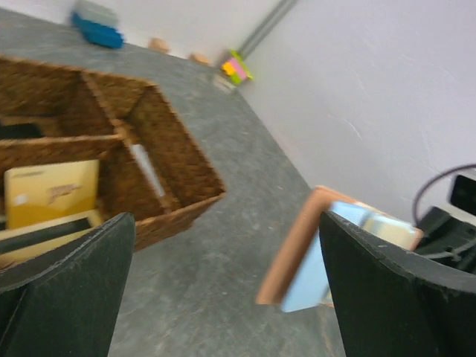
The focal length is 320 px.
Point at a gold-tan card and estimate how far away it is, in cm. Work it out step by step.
Location: (48, 190)
Opposite edges: (5, 199), (96, 190)
Size in pixels = √((96 - 5)² + (199 - 190)²) = 91 px
Actual size ≈ 8.4 cm
Depth = focal length · actual size / size in pixels = 320 · 8.4 / 91 = 29.5 cm
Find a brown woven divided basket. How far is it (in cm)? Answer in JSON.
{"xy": [97, 111], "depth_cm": 33.5}
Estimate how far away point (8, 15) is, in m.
0.43
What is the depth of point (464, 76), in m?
0.64
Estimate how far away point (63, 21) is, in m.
0.53
